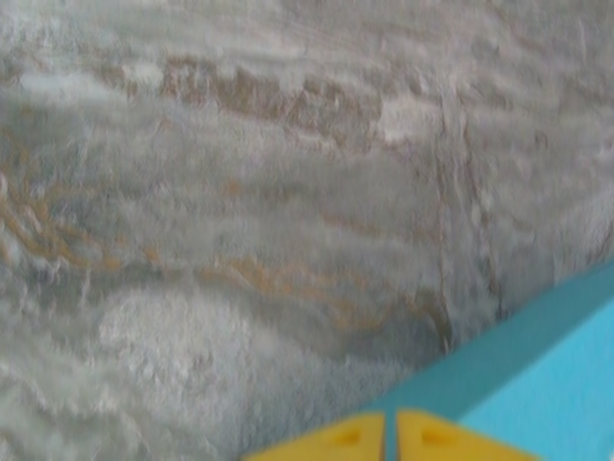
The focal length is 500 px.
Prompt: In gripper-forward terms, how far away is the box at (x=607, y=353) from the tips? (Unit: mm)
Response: 45

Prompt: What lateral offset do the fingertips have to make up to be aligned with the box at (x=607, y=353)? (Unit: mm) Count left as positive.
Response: -61

